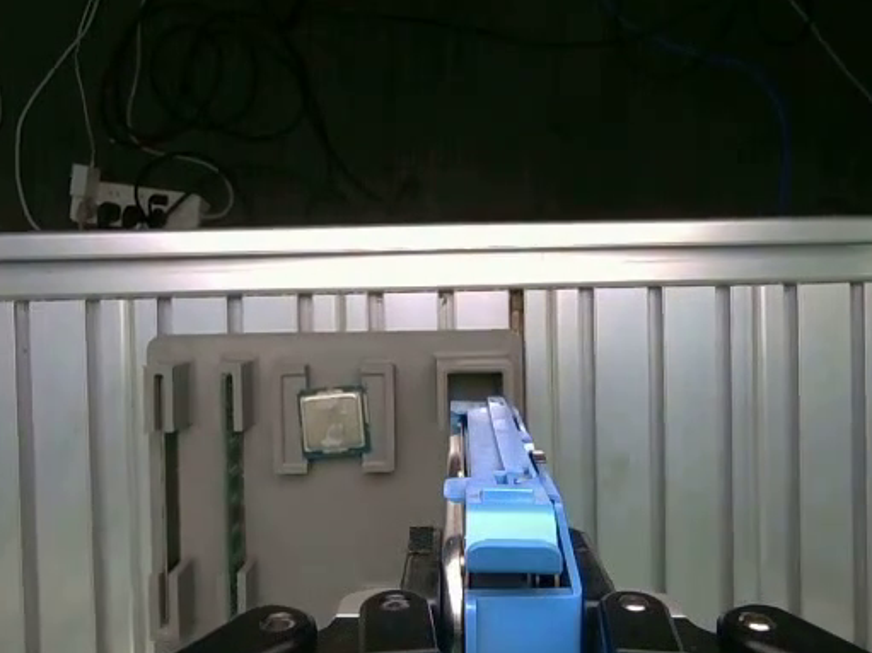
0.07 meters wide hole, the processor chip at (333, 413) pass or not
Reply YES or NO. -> YES
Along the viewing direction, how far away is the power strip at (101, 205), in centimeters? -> 117.3 centimeters
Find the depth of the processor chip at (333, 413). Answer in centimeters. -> 36.3 centimeters
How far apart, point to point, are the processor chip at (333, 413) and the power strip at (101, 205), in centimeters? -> 101.2 centimeters
